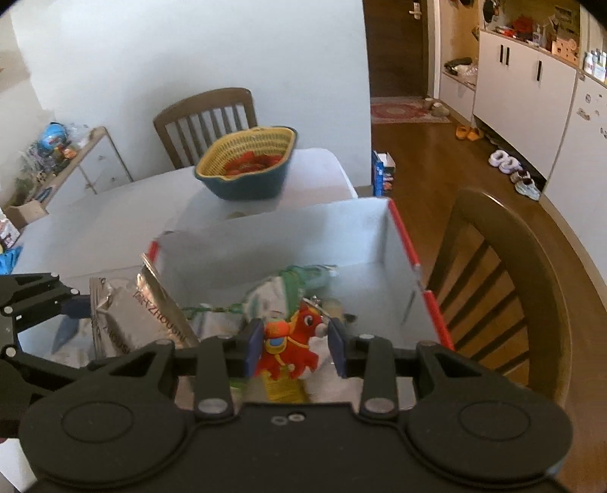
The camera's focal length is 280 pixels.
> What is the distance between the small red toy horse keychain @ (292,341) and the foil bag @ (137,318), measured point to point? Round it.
That's roughly 4in.
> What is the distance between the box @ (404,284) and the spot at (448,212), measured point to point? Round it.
That's roughly 57in.
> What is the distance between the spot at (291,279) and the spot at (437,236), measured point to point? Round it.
That's roughly 52in.
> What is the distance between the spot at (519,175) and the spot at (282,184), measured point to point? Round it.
That's roughly 75in.
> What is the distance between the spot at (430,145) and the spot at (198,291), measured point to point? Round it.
That's roughly 85in.
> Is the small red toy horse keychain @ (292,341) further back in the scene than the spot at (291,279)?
No.
